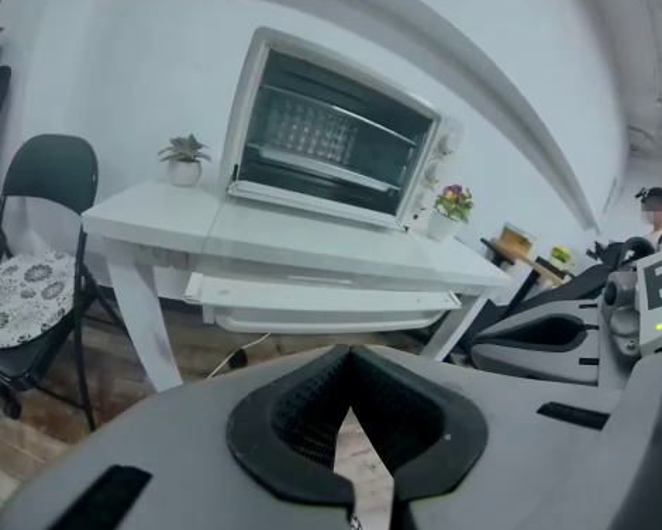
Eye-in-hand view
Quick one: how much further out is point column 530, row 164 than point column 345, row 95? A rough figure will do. Point column 530, row 164 is farther by 27 inches.
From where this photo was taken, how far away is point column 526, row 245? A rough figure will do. About 47 inches from the camera.
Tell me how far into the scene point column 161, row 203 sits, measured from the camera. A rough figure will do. It's roughly 10 inches from the lens.
